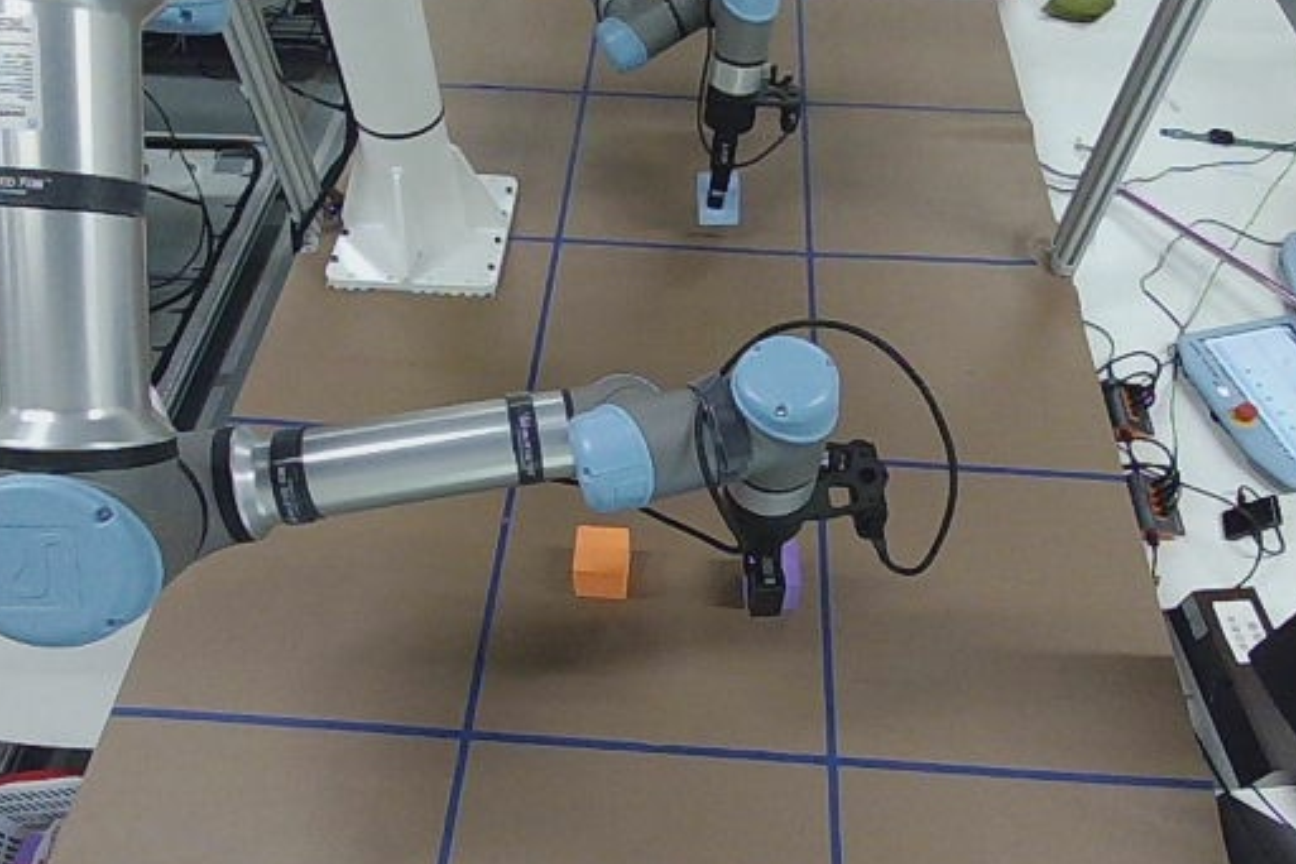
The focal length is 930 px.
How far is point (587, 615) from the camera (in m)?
1.103
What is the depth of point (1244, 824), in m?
1.026
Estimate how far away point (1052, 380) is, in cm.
131.4
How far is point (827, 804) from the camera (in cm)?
97.9
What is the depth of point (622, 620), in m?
1.098
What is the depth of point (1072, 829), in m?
0.963
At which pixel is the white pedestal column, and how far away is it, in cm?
(415, 213), 136.4 cm
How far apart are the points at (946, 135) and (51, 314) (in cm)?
148.5
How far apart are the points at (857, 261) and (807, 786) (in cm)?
82.5
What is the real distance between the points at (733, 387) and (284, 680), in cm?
68.3
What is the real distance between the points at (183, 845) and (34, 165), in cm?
70.7
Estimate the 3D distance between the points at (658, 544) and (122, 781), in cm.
64.1
